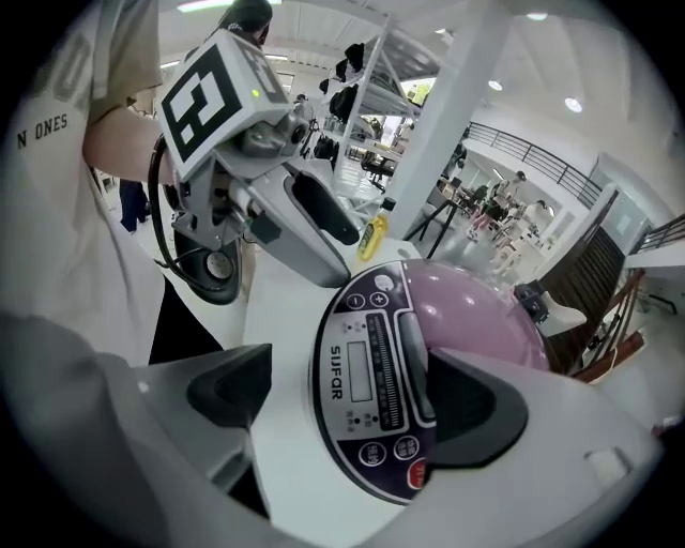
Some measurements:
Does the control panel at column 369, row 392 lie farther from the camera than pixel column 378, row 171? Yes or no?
no
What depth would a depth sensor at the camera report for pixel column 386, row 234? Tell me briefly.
It's about 53.2 inches away.
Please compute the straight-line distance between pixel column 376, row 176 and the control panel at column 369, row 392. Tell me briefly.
About 123.8 inches, straight-line.
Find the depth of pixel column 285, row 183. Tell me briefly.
Around 4.6 inches.
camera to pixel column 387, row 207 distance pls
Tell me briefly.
15.5 inches, roughly.
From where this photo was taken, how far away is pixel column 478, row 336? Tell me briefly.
Maybe 3.0 inches.
